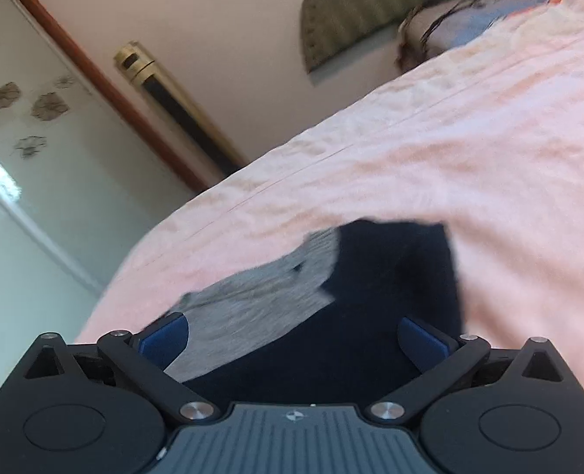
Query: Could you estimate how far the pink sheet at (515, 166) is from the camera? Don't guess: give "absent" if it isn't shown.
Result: ~171 millimetres
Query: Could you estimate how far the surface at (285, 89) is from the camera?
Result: ~1191 millimetres
